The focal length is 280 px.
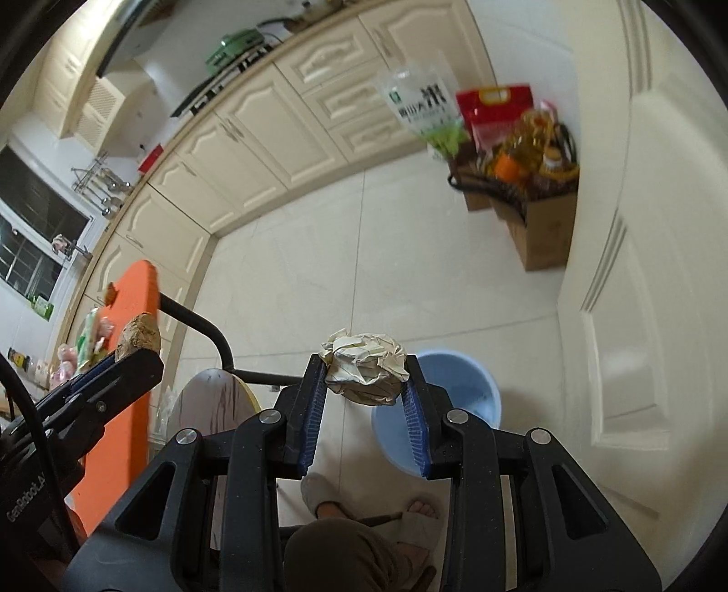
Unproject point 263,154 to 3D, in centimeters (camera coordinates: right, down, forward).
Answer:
(-50.4, -72.8, 126.6)

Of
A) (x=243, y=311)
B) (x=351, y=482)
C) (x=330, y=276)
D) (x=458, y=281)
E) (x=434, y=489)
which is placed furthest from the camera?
(x=243, y=311)

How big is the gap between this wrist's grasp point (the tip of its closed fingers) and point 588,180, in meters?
0.402

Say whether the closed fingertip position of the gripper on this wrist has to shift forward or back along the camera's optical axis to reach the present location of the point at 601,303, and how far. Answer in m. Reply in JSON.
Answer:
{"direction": "forward", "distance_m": 0.196}

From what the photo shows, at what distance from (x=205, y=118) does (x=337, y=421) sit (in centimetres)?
147.6

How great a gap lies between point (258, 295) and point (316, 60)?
3.694 ft

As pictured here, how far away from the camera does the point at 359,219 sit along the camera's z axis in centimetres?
121.5

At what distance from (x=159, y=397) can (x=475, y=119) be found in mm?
1989

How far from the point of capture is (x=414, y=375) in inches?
4.18

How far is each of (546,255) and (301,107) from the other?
3.737 feet

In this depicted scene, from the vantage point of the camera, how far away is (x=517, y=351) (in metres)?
0.667

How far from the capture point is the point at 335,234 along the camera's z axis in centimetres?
125.0

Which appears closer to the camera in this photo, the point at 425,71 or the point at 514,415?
the point at 514,415

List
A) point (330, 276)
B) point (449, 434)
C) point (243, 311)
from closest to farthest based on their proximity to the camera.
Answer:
1. point (449, 434)
2. point (330, 276)
3. point (243, 311)

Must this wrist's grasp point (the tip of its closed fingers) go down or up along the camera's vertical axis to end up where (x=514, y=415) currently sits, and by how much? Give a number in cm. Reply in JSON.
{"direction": "down", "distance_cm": 27.3}

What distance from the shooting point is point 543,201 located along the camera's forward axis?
1.670 feet

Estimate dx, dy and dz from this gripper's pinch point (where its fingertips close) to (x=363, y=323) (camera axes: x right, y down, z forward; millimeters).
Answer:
(9, 59, 832)

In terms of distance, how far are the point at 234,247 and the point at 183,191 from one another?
1.724 ft

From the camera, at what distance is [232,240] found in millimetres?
1774

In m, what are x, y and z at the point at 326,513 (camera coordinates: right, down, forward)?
(-0.096, 0.608, 0.603)

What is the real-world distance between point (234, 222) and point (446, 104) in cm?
148.0

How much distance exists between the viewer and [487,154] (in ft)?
2.187

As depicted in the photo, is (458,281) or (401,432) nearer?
(401,432)

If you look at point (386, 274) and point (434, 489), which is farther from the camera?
point (386, 274)

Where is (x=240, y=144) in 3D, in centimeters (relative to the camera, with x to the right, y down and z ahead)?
(-61.4, -77.5, 120.1)

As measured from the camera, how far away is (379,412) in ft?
1.756

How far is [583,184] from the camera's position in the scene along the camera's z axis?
11.59 inches
